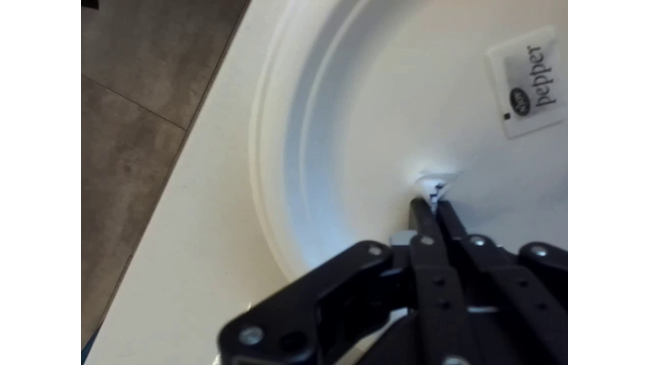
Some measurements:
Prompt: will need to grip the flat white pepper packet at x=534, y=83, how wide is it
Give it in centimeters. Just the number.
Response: 2.6

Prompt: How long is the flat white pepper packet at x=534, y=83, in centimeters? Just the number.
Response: 3.9

